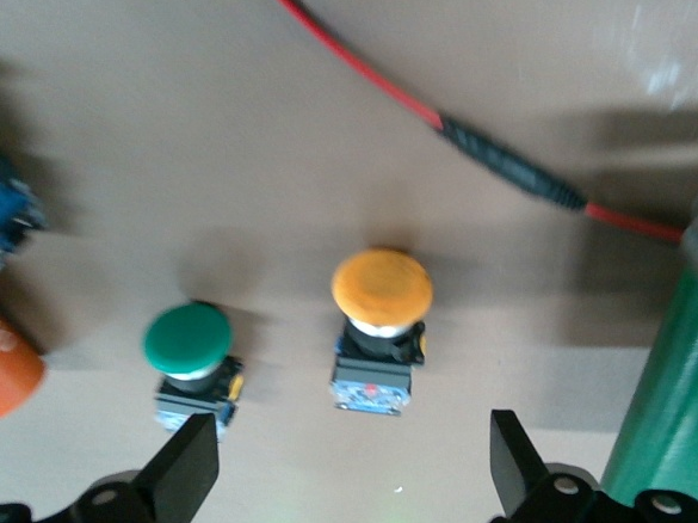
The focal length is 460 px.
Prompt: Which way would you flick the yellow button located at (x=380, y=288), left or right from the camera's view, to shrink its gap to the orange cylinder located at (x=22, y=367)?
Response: Left.

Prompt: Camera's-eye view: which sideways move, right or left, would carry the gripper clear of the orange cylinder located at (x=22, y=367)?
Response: Right.

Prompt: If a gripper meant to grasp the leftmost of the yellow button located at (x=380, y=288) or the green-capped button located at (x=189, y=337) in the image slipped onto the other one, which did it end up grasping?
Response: The yellow button.

